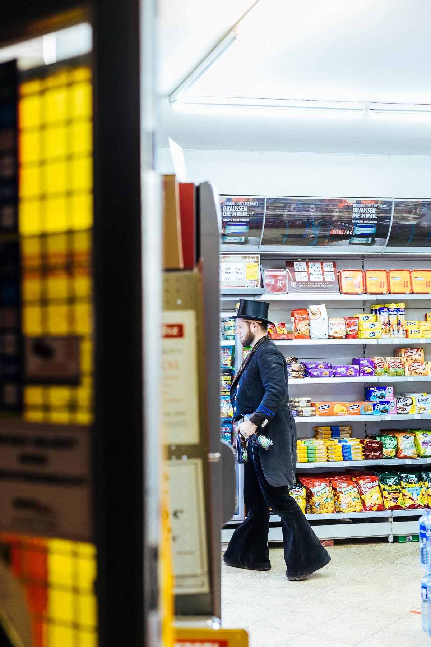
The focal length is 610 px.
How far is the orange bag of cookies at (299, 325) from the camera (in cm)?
582.8
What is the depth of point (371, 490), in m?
5.668
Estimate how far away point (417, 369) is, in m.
5.965
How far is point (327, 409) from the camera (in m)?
5.730
